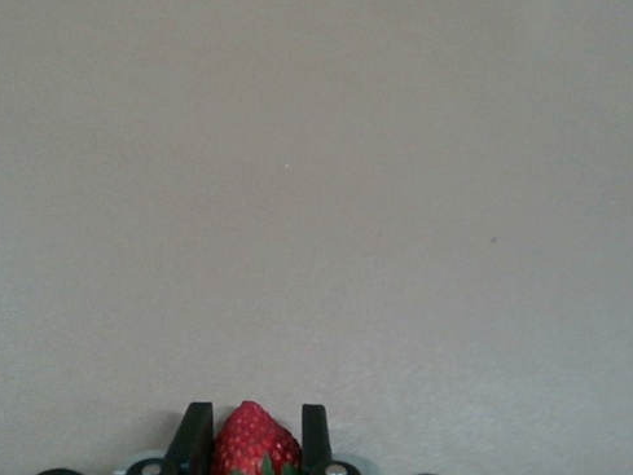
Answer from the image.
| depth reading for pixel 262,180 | 206 mm. |
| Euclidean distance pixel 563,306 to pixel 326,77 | 146 mm. |
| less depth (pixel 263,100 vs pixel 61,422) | Pixel 61,422. |
